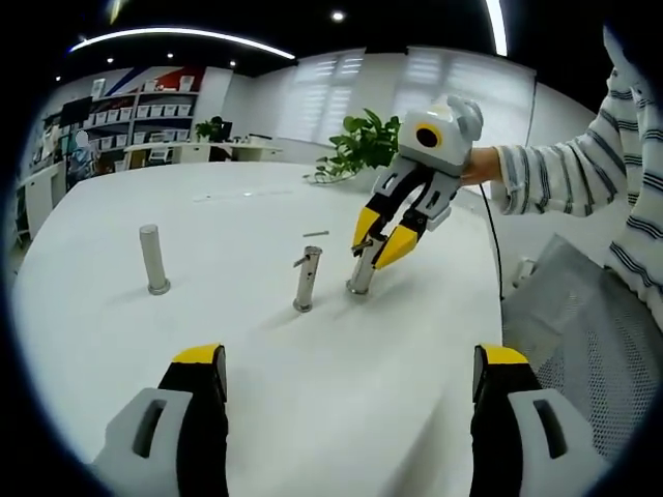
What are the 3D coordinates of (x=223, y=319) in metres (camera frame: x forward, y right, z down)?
(0.161, -0.105, 0.057)

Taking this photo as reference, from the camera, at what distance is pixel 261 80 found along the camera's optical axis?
11.786ft

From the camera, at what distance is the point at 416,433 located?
110mm

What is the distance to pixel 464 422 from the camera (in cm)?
11.7

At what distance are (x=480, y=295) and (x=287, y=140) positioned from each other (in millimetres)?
3911

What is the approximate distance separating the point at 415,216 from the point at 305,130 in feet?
11.85

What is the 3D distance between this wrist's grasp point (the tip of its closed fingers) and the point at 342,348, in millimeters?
61

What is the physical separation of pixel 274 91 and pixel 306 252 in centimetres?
484.2

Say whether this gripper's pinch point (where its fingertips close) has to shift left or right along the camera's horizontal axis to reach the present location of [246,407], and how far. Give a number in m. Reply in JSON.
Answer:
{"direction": "left", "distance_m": 0.067}

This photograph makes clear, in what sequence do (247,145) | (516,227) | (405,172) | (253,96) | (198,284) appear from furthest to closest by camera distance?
(253,96), (247,145), (516,227), (405,172), (198,284)

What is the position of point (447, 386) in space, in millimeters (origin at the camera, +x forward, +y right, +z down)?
(152, 88, 117)

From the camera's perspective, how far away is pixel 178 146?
1833 mm

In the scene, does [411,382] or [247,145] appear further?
[247,145]

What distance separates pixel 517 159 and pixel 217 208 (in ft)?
1.67

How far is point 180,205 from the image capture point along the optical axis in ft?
1.11

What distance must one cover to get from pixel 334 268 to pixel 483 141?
7.997ft

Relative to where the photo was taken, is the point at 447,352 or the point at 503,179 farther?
the point at 503,179

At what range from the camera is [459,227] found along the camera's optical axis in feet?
2.64

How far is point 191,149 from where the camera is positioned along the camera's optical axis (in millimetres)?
1945

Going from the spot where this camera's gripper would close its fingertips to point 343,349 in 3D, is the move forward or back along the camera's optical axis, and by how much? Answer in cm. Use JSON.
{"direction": "forward", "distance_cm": 5.6}

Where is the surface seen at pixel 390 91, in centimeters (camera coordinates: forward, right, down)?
(223.4, 56.4, -209.1)

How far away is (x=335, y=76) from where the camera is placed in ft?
8.56

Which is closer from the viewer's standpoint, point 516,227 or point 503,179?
point 503,179

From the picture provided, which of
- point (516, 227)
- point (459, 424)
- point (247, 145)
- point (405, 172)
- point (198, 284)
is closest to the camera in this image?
point (459, 424)

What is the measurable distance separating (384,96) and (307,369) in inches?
120.57

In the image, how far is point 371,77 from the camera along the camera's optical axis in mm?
2310

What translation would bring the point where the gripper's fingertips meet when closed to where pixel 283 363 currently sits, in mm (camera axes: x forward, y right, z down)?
(28, -50, 23)
